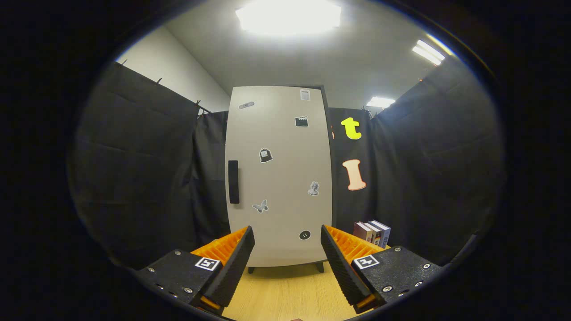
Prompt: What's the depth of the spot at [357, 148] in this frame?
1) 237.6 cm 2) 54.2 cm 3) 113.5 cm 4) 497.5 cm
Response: 3)

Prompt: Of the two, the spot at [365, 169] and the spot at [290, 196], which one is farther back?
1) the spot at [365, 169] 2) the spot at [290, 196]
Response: 1)

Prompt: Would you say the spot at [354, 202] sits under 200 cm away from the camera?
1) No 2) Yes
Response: 2)

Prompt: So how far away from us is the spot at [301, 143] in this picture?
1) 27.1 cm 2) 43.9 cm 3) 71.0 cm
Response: 2)

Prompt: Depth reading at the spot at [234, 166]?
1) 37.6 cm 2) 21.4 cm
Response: 1)

